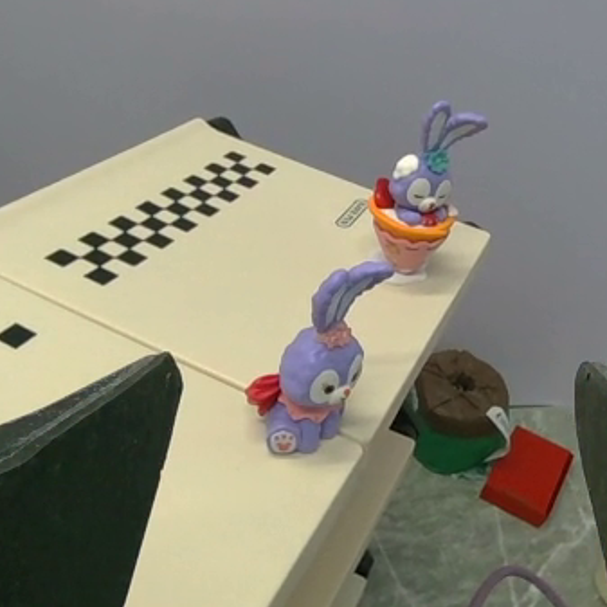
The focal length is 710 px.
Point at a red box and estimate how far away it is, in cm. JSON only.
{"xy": [525, 480], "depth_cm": 87.6}
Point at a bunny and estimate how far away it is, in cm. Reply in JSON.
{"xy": [301, 398], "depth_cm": 27.3}
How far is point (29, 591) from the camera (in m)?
0.09
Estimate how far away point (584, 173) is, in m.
0.82
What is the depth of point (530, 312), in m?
0.94
